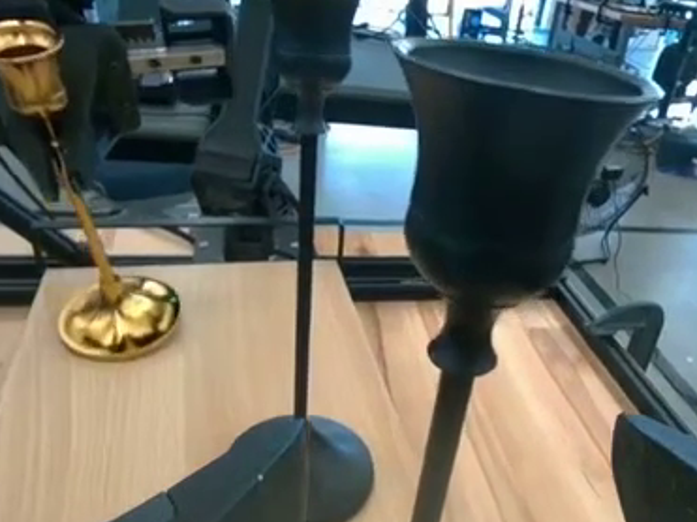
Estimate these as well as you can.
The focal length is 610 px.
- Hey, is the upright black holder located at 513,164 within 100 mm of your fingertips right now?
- yep
